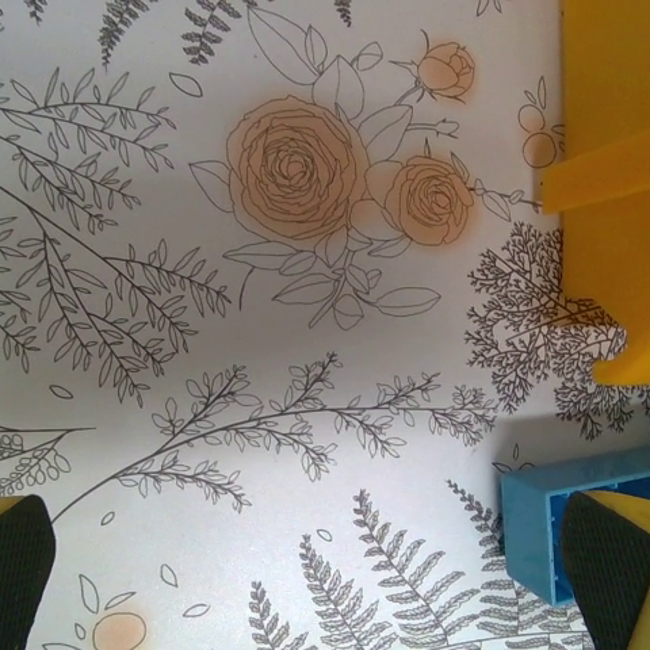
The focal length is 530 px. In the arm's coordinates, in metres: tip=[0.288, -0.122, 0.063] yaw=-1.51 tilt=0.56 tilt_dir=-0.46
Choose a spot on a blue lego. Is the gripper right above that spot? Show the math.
Blue lego: pixel (527, 526)
Spot straight below the gripper: (250, 459)
Gap right in the image ~ 0.076 m
Gap up in the image ~ -0.022 m
Image right, in the arm's axes = (cos(yaw), sin(yaw)) = (cos(-1.51), sin(-1.51)) = (0.061, -0.998)
Image up, in the arm's axes = (-sin(yaw), cos(yaw)) = (0.998, 0.061)
Move = gap right * image right + gap up * image up = 0.076 * (0.061, -0.998) + (-0.022) * (0.998, 0.061) = (-0.017, -0.077) m
Goal = tip + move = (0.288, -0.122) + (-0.017, -0.077) = (0.271, -0.199) m
Distance to move = sqrt((-0.017)**2 + (-0.077)**2) = 0.079 m
Lined up (within 0.02 m)? 0.079 >= 0.02, so no
